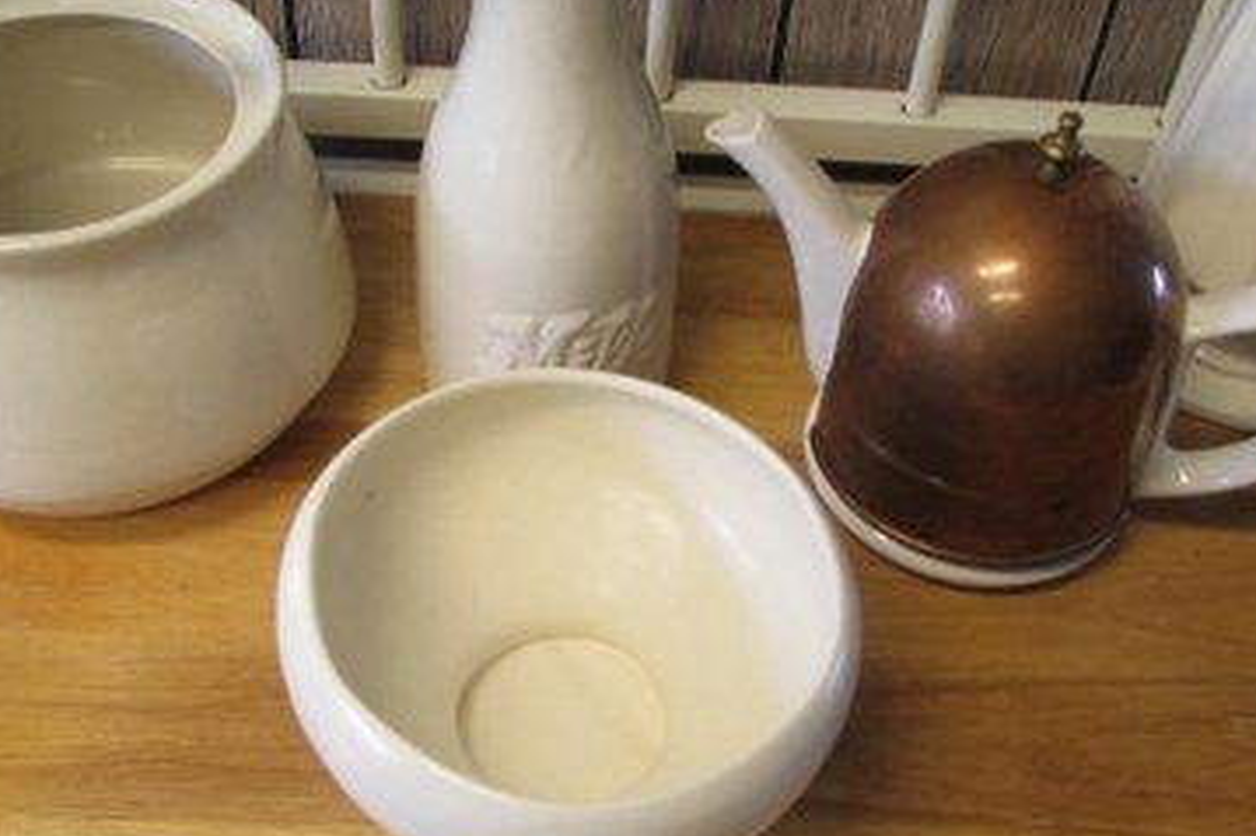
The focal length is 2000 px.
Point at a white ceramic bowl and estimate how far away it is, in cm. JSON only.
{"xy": [565, 631], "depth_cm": 70.0}
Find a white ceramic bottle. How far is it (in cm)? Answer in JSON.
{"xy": [551, 120], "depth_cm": 66.8}
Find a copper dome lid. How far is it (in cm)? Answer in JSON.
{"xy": [1005, 355], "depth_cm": 64.5}
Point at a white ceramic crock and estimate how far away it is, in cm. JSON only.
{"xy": [61, 239], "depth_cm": 62.4}
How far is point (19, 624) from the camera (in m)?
0.695
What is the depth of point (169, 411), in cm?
67.0
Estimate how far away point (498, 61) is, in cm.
66.7
